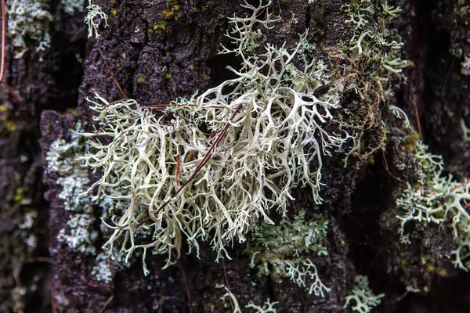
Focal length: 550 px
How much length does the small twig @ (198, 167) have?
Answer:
5.7 centimetres
